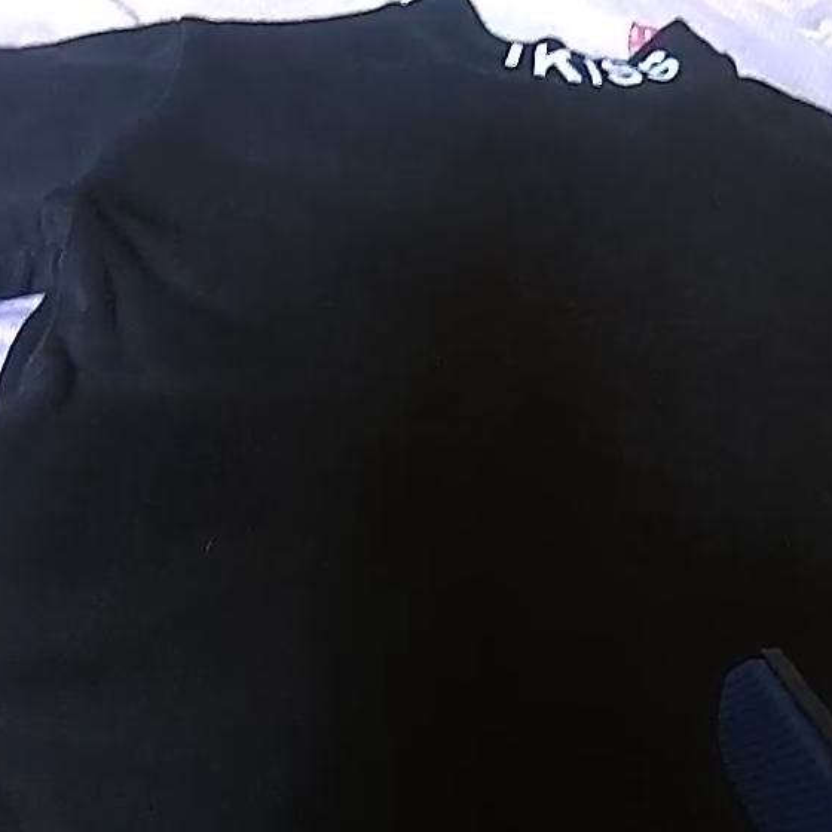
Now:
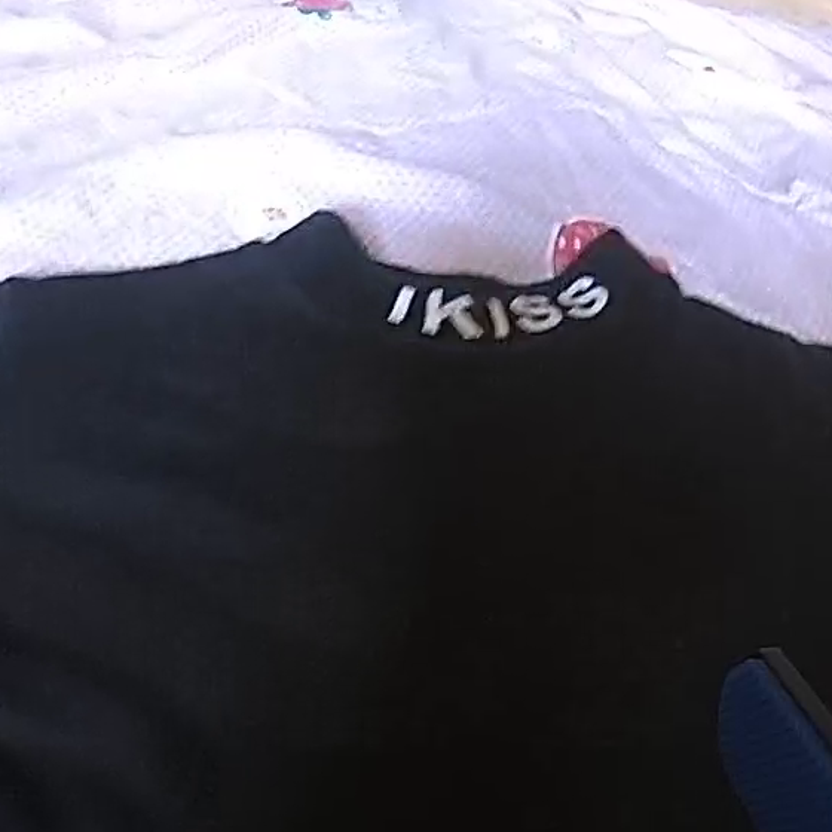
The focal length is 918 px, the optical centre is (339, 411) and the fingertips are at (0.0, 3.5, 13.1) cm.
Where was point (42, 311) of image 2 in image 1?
[216, 41]
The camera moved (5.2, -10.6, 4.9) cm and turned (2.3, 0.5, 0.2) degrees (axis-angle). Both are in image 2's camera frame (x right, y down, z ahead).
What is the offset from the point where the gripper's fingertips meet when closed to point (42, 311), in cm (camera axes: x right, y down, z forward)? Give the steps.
Same point in image 1: (216, 41)
Lens distortion: too large to triangulate
Depth ≈ 32.1 cm
Right of the camera ≈ -10.8 cm
Down from the camera ≈ -3.7 cm
From the fingertips = (right, down, depth) − fingertips = (-10.8, -3.7, 32.1) − (0.0, 3.5, 13.1) = (-10.8, -7.2, 19.0) cm
Between the fingers? no
